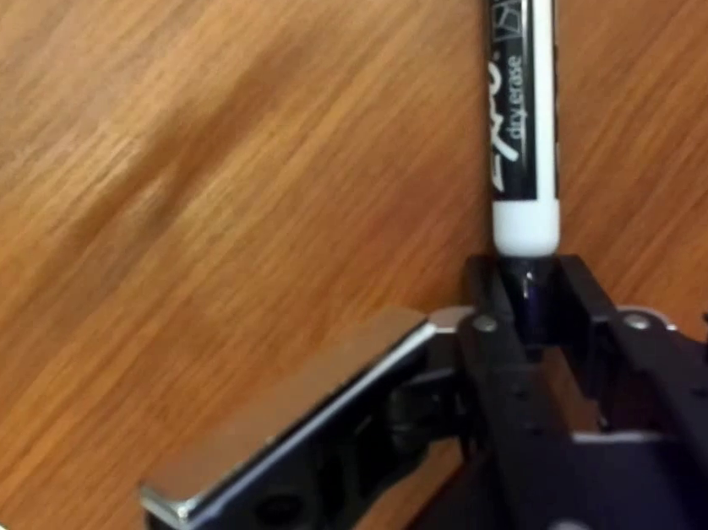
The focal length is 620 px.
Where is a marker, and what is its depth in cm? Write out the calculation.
Location: (528, 227)
Endpoints: (488, 90), (555, 89)
Size in pixels = sqrt((555 - 488)^2 + (90 - 89)^2) = 67 px
Actual size: about 1.6 cm
Depth = focal length * actual size / size in pixels = 620 * 1.6 / 67 = 14.8 cm
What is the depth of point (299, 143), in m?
0.162
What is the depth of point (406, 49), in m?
0.163
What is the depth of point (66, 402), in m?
0.162
